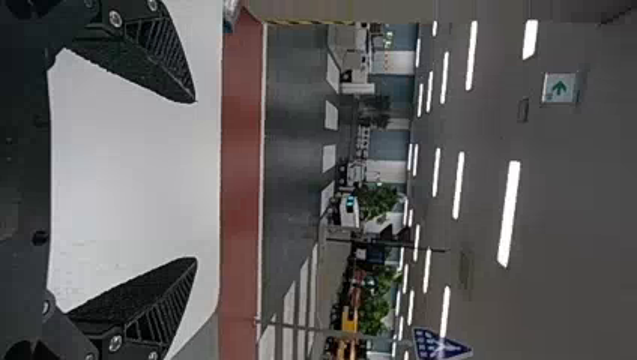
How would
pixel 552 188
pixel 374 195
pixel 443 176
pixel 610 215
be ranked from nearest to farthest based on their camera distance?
pixel 610 215 < pixel 552 188 < pixel 443 176 < pixel 374 195

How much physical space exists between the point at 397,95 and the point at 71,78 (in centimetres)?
1382.2

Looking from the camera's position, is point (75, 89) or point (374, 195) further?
point (374, 195)

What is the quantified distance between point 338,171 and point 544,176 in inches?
283.80

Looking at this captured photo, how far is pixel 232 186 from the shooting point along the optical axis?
2.557m

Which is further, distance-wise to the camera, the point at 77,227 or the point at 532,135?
the point at 532,135

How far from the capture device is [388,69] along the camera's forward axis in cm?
1305.0

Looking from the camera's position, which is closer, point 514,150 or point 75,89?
point 75,89

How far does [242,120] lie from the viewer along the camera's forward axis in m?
2.671

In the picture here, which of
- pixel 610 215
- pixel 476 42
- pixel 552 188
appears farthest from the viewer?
pixel 476 42

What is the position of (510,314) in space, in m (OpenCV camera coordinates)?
(2.151, 1.566, 3.727)

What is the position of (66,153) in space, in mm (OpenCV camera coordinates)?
(-234, -23, 294)

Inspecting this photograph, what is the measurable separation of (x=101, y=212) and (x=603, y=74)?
323.4 cm

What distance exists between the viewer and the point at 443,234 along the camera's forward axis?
7.403 meters

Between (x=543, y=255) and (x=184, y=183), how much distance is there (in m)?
3.559

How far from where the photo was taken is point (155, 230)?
41.9 centimetres

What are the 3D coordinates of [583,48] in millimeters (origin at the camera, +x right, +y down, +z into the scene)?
(2159, -1080, 2682)

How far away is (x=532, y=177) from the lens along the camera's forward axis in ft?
11.209

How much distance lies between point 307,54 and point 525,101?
2.960m

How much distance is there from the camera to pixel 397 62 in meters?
12.942

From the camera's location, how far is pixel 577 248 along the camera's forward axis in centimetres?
258.4

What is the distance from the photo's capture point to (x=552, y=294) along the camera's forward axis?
9.503 feet

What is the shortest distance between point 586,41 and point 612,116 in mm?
768
